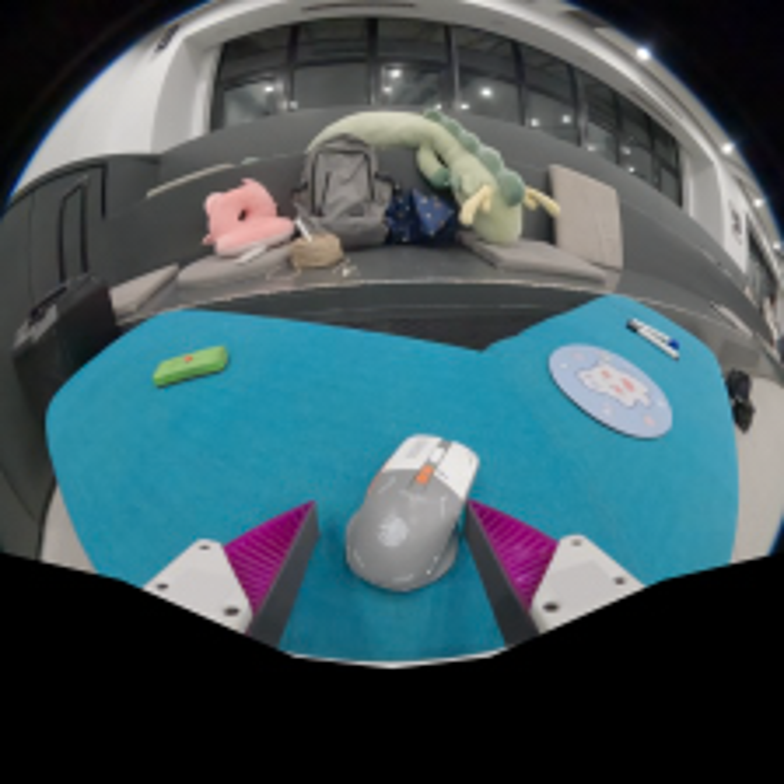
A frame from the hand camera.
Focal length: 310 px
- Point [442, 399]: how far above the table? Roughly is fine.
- 0.00 metres
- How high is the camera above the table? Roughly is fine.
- 0.19 metres
